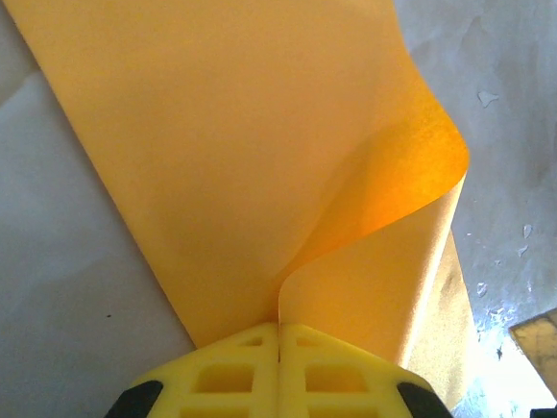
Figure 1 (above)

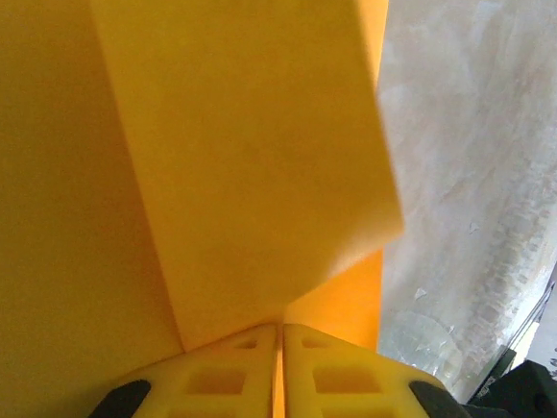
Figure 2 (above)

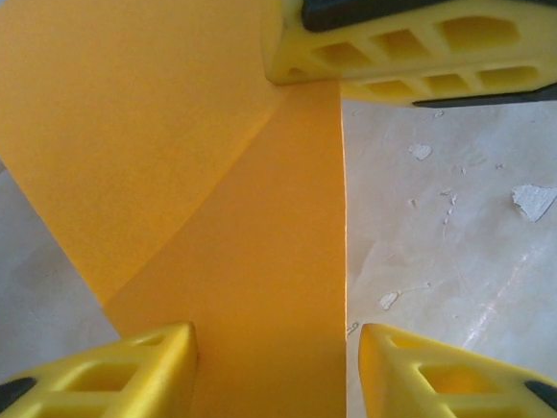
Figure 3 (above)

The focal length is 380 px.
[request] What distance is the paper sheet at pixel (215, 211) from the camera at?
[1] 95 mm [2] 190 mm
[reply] [1]
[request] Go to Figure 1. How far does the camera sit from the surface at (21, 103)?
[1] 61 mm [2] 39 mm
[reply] [1]
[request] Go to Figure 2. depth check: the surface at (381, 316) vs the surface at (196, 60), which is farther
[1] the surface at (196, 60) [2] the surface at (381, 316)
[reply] [2]
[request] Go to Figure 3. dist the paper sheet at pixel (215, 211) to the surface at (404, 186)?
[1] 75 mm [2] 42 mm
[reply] [1]
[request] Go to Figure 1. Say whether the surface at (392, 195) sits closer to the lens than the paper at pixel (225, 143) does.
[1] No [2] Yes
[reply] [1]
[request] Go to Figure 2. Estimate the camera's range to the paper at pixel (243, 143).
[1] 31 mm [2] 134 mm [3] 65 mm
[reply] [3]
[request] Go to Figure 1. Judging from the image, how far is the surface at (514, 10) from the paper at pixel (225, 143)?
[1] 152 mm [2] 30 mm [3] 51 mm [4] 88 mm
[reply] [1]
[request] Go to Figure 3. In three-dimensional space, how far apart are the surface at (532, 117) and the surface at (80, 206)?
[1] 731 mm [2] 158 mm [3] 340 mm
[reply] [2]
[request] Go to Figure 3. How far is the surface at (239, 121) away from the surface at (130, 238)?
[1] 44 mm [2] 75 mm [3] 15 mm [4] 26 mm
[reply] [1]
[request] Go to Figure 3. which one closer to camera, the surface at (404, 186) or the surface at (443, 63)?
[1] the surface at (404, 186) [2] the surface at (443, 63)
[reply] [2]
